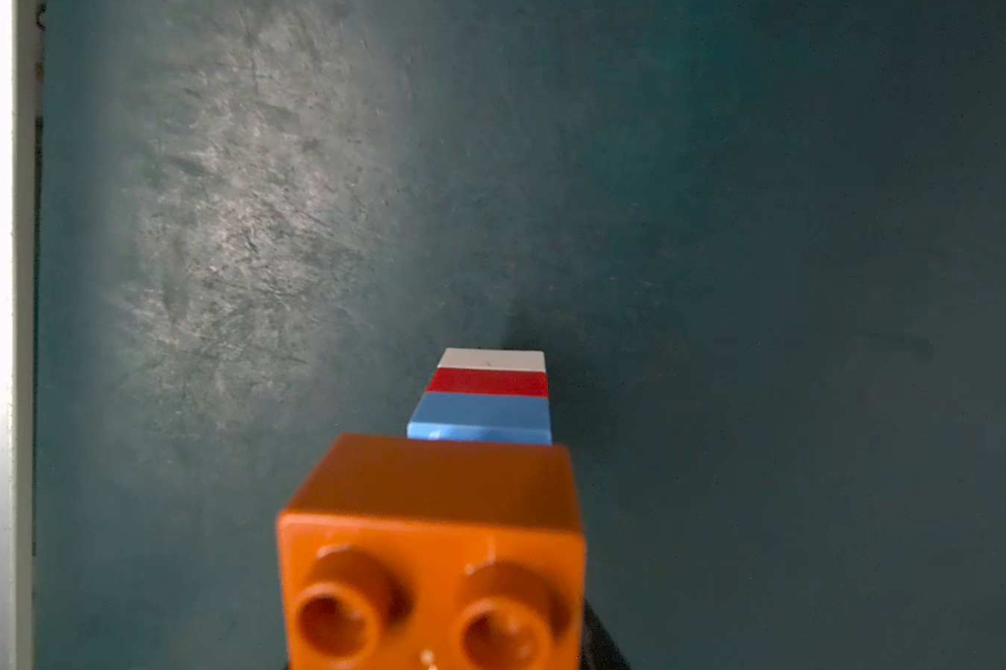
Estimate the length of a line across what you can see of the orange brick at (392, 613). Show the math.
Physical size: about 3.4 cm
Opposite edges: (286, 613), (581, 613)
Size in the image = 581 - 286 = 295 px
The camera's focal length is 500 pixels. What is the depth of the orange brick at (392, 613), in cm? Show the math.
Depth = focal length * physical size / size in the image = 500 * 3.4 / 295 = 5.8 cm
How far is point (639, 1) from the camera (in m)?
0.178
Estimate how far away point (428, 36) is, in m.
0.183
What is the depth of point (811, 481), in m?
0.217
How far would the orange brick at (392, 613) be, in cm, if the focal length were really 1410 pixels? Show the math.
Depth = focal length * physical size / size in the image = 1410 * 3.4 / 295 = 16.3 cm
